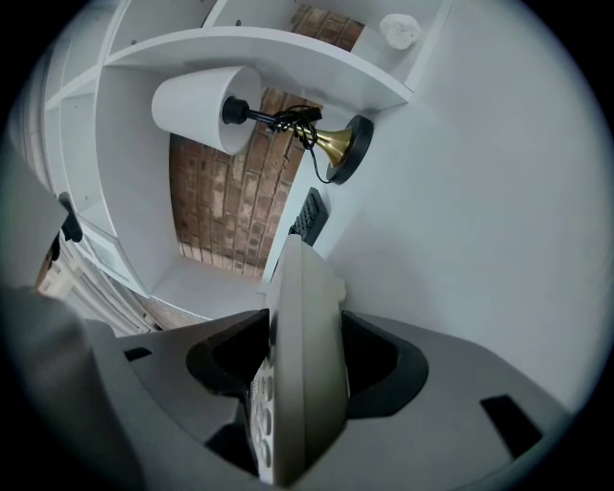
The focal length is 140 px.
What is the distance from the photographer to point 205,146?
359mm

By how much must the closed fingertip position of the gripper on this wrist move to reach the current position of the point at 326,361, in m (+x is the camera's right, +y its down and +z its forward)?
(0.018, 0.015, -0.036)

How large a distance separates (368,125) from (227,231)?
59.5 cm

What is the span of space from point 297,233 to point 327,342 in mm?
275

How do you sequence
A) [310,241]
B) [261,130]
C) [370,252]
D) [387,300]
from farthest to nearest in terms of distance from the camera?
[261,130] → [310,241] → [370,252] → [387,300]

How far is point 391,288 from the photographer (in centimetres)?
10.3

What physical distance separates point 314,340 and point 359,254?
0.105m

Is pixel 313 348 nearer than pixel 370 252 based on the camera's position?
Yes

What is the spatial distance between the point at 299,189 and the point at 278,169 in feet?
0.395

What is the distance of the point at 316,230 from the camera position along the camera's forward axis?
277mm

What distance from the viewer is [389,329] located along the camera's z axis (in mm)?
61

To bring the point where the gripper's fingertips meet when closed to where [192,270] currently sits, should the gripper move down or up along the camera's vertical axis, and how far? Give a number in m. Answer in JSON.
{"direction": "down", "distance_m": 0.065}

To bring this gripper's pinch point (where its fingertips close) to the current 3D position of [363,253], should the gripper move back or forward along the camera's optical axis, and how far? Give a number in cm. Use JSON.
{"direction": "forward", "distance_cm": 4.3}

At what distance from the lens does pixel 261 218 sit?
532mm

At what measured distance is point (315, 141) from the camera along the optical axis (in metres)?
0.212

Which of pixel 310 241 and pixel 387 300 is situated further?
pixel 310 241

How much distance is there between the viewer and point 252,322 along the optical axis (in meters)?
0.072

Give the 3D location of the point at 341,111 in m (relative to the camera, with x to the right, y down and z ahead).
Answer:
(0.071, -0.280, 0.242)

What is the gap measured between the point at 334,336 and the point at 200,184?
0.601 metres

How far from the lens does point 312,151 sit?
234 millimetres

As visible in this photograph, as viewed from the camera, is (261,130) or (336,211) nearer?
(336,211)

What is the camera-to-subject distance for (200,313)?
1.425 ft

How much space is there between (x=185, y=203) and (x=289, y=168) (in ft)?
1.465

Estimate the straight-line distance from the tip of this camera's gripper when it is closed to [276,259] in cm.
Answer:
43.8

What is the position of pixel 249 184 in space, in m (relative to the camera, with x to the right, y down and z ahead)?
(-0.194, -0.199, 0.451)

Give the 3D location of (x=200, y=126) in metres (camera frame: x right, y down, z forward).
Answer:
(-0.160, -0.175, 0.151)

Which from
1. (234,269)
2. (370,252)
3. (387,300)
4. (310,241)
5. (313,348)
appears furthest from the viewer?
(234,269)
